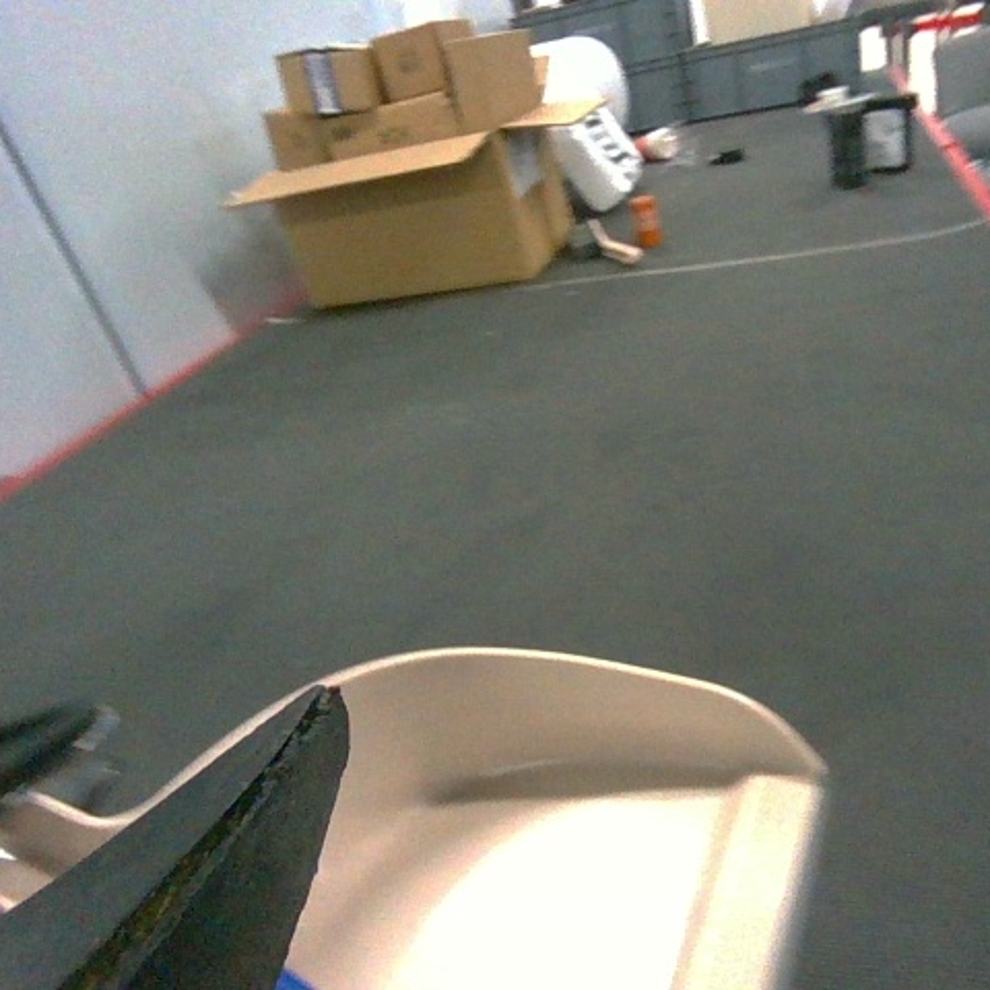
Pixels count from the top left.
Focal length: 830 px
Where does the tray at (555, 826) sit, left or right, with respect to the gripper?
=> left
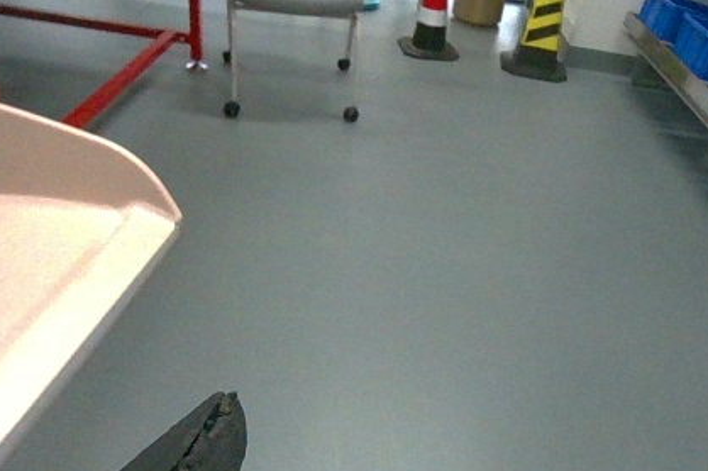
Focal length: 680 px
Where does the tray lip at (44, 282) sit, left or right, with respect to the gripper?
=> left
